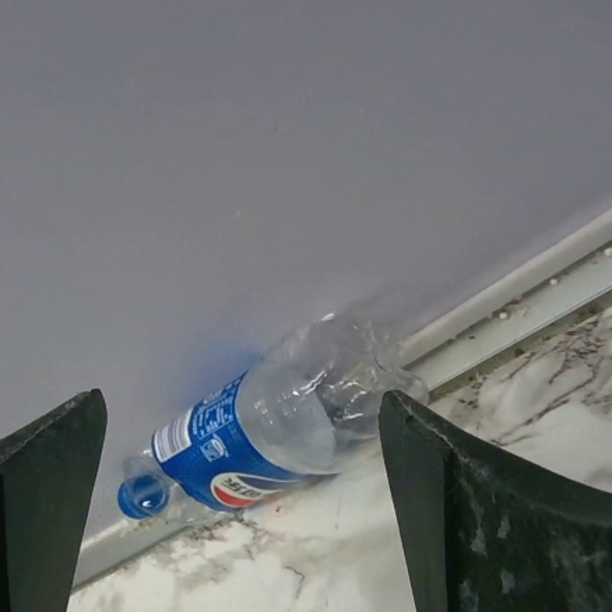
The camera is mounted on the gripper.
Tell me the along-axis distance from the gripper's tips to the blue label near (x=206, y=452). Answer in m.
0.045
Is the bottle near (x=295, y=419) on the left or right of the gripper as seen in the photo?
right
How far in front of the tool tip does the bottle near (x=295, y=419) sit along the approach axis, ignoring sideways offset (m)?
0.039
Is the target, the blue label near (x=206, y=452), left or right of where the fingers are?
left
